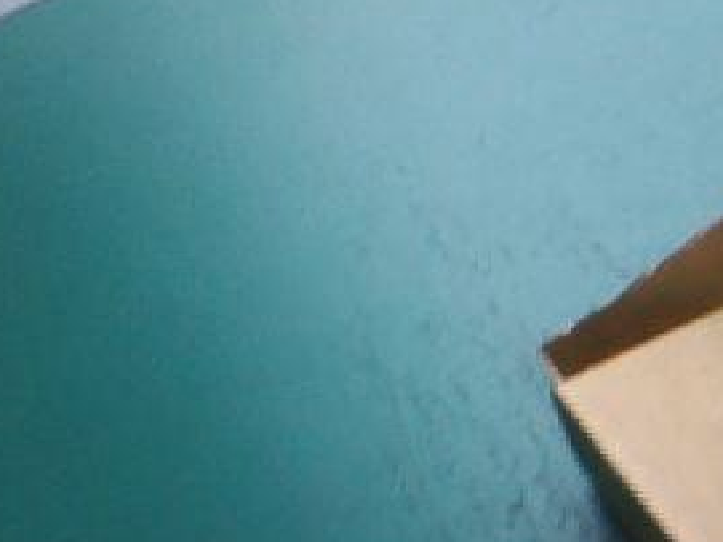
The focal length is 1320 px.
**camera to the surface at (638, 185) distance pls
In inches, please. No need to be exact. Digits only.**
20

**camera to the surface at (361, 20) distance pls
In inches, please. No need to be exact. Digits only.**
23

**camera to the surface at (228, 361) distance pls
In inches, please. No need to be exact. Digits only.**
21

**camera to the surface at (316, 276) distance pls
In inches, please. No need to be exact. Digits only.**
21

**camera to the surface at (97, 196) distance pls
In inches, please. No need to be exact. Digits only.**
23

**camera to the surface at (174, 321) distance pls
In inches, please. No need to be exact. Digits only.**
21

